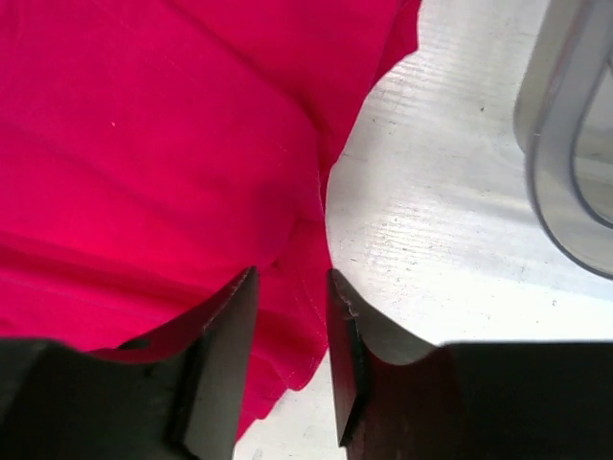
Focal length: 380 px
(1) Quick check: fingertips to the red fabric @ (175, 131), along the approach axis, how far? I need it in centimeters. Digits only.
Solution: 8.5
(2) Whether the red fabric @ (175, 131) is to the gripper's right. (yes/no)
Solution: no
